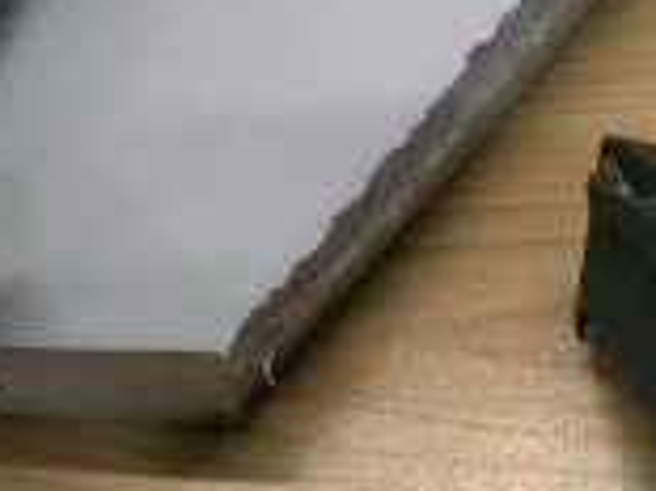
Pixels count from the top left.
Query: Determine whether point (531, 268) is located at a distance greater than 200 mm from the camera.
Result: No.
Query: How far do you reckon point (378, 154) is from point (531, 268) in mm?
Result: That's roughly 26 mm.
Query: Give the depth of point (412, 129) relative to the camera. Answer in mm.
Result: Depth: 110 mm.
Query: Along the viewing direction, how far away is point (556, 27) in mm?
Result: Close to 125 mm.
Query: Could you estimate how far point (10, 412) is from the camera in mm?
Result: Its depth is about 119 mm.
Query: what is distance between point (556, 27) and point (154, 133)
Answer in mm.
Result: ~55 mm
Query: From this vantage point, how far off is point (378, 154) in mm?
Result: Around 108 mm.
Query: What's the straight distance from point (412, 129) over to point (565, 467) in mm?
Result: I get 40 mm.
